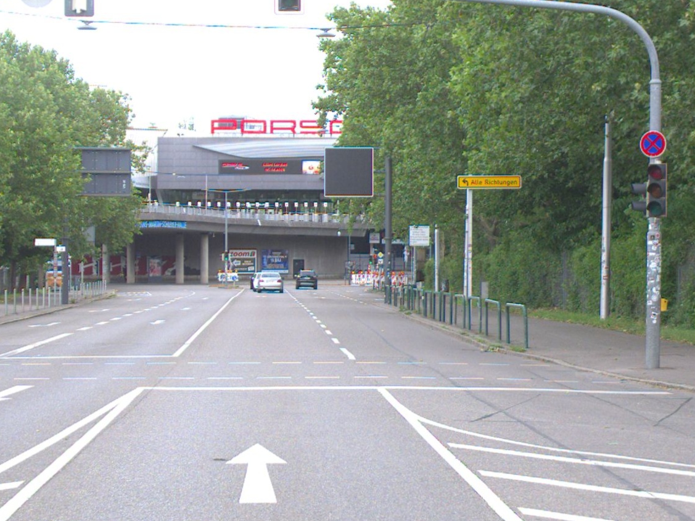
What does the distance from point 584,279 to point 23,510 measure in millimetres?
54655

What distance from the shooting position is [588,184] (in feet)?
213

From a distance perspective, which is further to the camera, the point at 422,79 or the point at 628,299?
the point at 422,79

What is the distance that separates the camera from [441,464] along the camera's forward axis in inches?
673

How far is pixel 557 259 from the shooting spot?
2966 inches

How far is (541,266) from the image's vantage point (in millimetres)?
79861

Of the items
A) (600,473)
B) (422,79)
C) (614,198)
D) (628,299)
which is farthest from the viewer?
(422,79)

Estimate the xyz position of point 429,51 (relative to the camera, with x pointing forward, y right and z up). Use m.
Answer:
(72.52, 2.81, 7.10)

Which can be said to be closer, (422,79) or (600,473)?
(600,473)

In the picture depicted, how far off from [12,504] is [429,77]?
2304 inches

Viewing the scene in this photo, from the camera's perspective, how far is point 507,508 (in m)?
14.0

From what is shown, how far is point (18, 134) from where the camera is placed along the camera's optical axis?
78.2 meters

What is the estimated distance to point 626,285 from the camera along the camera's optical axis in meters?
56.9

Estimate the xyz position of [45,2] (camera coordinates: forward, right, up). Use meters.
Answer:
(33.47, -4.78, 4.07)

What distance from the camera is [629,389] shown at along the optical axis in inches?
1136

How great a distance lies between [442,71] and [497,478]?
58.1 m

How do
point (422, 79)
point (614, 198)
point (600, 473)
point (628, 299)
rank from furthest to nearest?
point (422, 79) > point (614, 198) > point (628, 299) > point (600, 473)

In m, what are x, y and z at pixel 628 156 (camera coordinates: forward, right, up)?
(56.91, 7.54, 2.77)

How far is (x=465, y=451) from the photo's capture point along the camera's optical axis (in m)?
18.5

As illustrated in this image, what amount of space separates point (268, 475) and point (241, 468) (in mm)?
704

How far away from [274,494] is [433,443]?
4.83 metres

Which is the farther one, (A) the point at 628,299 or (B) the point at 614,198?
(B) the point at 614,198

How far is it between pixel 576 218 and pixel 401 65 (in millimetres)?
8302
